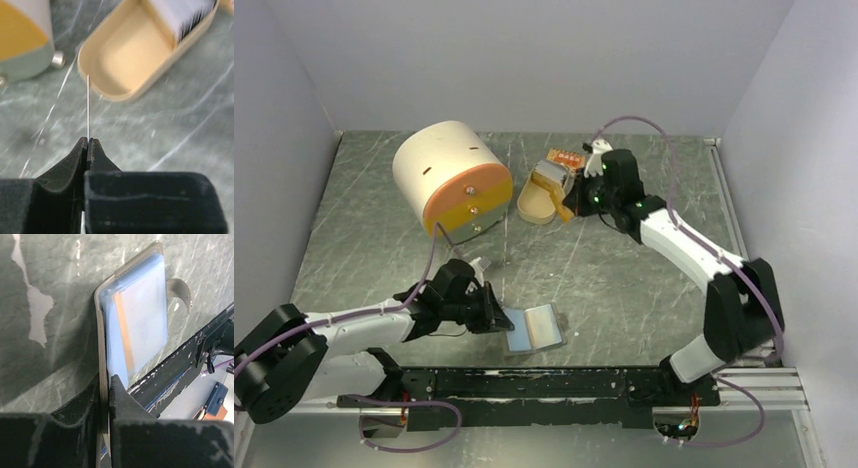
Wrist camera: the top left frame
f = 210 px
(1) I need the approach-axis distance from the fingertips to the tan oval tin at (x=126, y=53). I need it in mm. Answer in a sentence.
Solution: The axial distance from the jaws to the tan oval tin at (x=126, y=53) is 183 mm.
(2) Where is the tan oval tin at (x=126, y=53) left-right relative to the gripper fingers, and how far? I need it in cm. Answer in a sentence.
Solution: Seen from the wrist camera, the tan oval tin at (x=126, y=53) is offset from the fingertips by 4.5 cm to the right.
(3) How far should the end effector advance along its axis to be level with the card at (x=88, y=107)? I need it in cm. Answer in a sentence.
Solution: Ignoring sideways offset, the card at (x=88, y=107) is ahead of the fingertips along the gripper's pointing direction by 13.5 cm.
